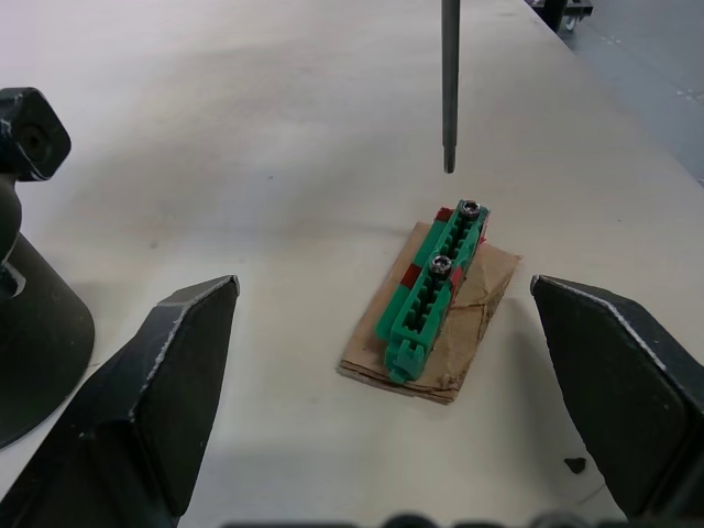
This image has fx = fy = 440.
Q1. In this image, is the green screw block near (x=432, y=295) over 150 millimetres away from the camera? Format: JSON
A1. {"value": false}

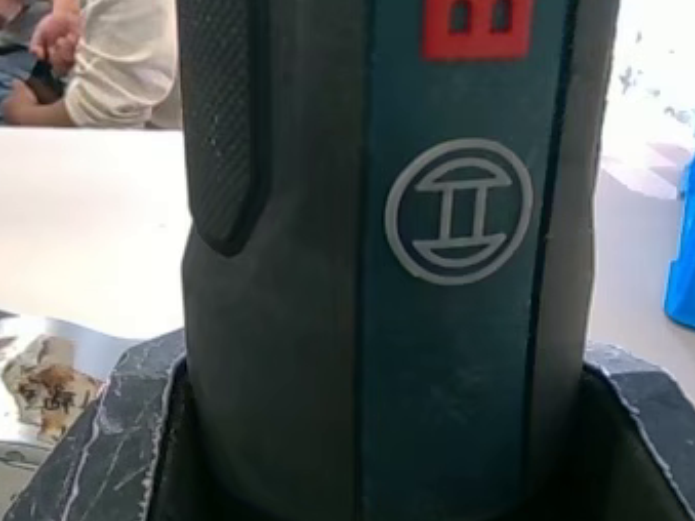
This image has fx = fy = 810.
Q2. In this image, is the point at (x=115, y=452) over 110 millimetres away from the camera? Format: JSON
A2. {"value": false}

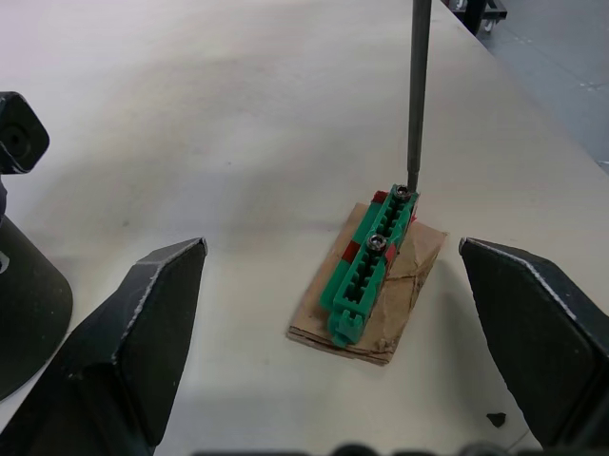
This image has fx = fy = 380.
Q3. In this image, is the green strip near (x=371, y=269) over 200 millimetres away from the camera? Format: JSON
A3. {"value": false}

